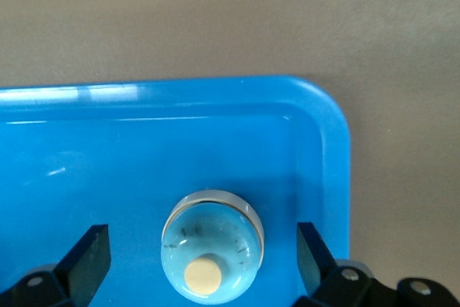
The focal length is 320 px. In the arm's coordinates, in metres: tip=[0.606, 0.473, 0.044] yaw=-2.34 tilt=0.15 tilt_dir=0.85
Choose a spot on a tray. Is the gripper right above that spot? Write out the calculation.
Tray: pixel (58, 161)
Spot straight below the gripper: (207, 218)
Gap right in the image ≈ -0.107 m
Gap up in the image ≈ 0.023 m
Image right, in the arm's axes = (cos(yaw), sin(yaw)) = (cos(-2.34), sin(-2.34)) = (-0.696, -0.718)
Image up, in the arm's axes = (-sin(yaw), cos(yaw)) = (0.718, -0.696)
Move = gap right × image right + gap up × image up = -0.107 × (-0.696, -0.718) + 0.023 × (0.718, -0.696) = (0.091, 0.061) m
Goal = tip + move = (0.606, 0.473) + (0.091, 0.061) = (0.697, 0.534) m
Distance to move = √(0.091² + 0.061²) = 0.110 m
Lined up (within 0.02 m)? 0.110 ≥ 0.02, so no
